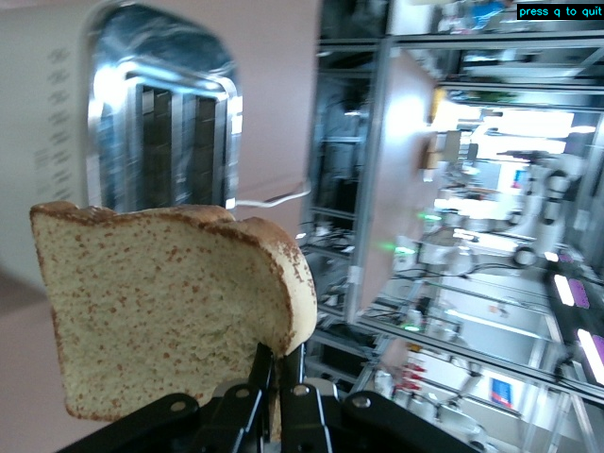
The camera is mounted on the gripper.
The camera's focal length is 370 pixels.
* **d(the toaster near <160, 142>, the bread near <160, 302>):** 17 cm
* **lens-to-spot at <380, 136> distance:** 142 cm
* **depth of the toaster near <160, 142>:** 28 cm
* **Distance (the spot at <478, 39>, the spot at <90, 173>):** 137 cm
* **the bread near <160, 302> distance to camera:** 16 cm
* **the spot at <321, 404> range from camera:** 11 cm
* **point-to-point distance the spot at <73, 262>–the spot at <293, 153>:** 68 cm
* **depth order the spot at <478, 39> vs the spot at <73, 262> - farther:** The spot at <478, 39>
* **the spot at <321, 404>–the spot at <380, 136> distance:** 140 cm
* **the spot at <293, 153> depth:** 82 cm
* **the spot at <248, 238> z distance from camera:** 14 cm
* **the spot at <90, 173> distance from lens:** 24 cm
